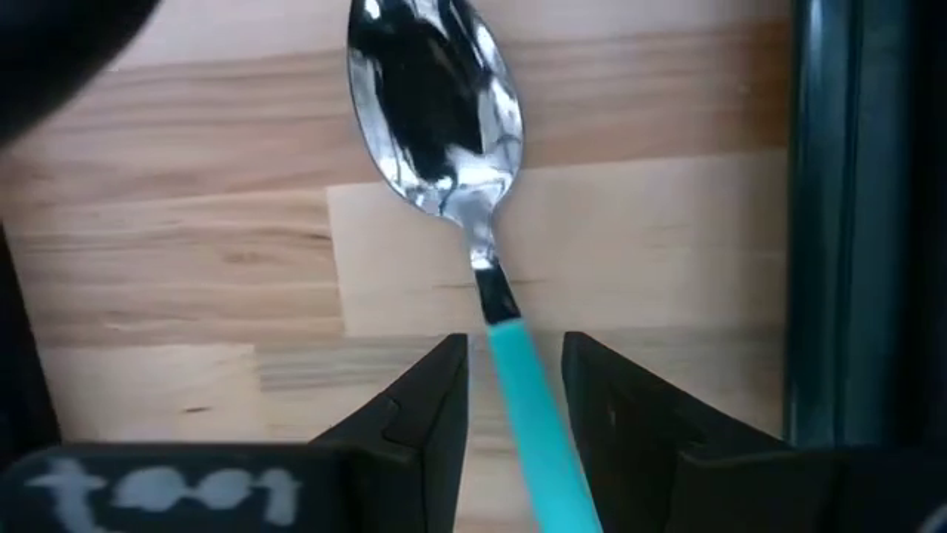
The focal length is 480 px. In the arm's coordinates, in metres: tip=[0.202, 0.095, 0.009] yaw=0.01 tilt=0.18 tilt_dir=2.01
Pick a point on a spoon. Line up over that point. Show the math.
Spoon: pixel (489, 282)
Where the gripper would land: (520, 330)
Error right in the picture ~ -0.008 m
Error up in the picture ~ 0.013 m
Picture right, in the arm's axes = (cos(yaw), sin(yaw)) = (cos(0.01), sin(0.01)) = (1.000, 0.010)
Picture up, in the arm's axes = (-sin(yaw), cos(yaw)) = (-0.010, 1.000)
Move = error right * picture right + error up * picture up = -0.008 * (1.000, 0.010) + 0.013 * (-0.010, 1.000) = (-0.008, 0.013) m
Goal = tip + move = (0.202, 0.095) + (-0.008, 0.013) = (0.194, 0.108) m
Length of the move = sqrt((-0.008)**2 + 0.013**2) = 0.015 m
Lined up to begin with (within 0.02 m)? 0.015 < 0.02, so yes
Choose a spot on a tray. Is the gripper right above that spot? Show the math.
Tray: pixel (858, 222)
Where the gripper would land: (520, 330)
Error right in the picture ~ 0.078 m
Error up in the picture ~ 0.029 m
Picture right, in the arm's axes = (cos(yaw), sin(yaw)) = (cos(0.01), sin(0.01)) = (1.000, 0.010)
Picture up, in the arm's axes = (-sin(yaw), cos(yaw)) = (-0.010, 1.000)
Move = error right * picture right + error up * picture up = 0.078 * (1.000, 0.010) + 0.029 * (-0.010, 1.000) = (0.078, 0.030) m
Goal = tip + move = (0.202, 0.095) + (0.078, 0.030) = (0.280, 0.125) m
Length of the move = sqrt(0.078**2 + 0.030**2) = 0.084 m
Lined up (within 0.02 m)? 0.084 >= 0.02, so no
